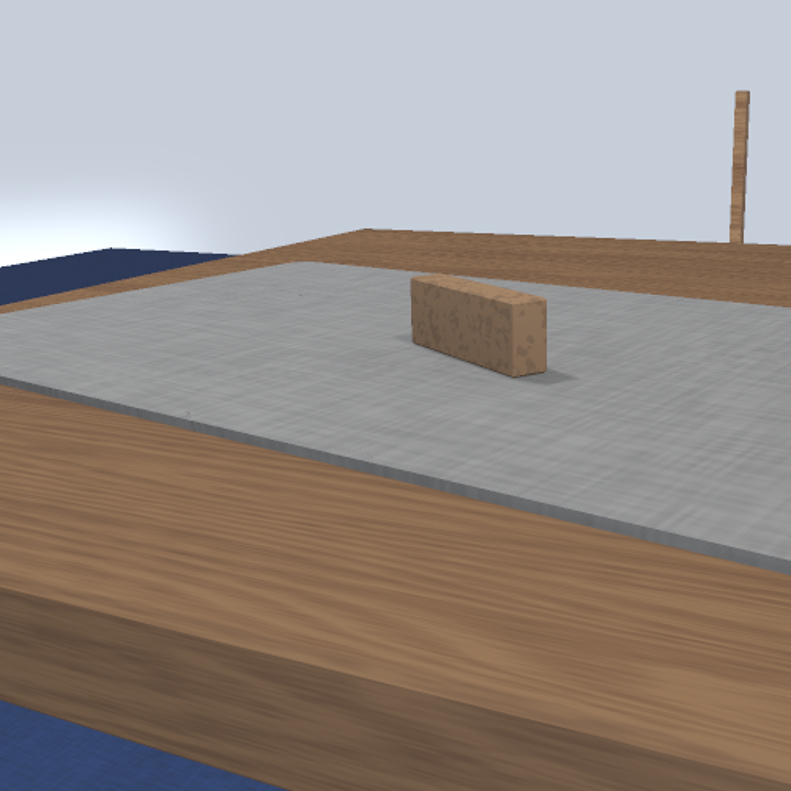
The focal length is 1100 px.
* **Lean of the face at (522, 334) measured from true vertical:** 0°
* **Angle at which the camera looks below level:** 15°
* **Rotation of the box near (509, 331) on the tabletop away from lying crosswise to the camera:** 61°
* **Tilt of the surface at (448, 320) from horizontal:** 90°
